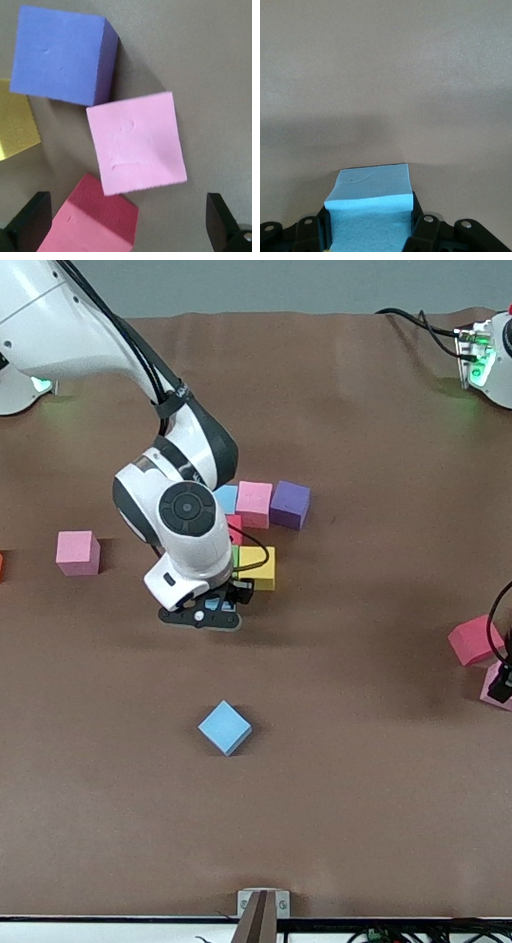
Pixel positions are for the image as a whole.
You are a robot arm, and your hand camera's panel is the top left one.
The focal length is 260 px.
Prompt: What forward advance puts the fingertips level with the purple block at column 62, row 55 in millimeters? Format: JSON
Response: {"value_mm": 22}

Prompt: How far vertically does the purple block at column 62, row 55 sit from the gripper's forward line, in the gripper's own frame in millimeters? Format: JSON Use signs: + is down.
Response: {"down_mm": -96}

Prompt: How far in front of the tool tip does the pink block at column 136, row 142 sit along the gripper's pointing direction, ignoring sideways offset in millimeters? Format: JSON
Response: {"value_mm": 19}

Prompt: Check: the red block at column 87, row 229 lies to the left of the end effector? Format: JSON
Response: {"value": true}

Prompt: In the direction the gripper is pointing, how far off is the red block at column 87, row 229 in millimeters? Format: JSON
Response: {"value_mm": 21}

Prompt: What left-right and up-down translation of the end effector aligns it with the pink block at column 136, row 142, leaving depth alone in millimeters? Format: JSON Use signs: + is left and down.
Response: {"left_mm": -4, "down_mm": -37}

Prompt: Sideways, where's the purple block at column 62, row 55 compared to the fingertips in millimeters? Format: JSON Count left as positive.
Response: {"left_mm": 45}

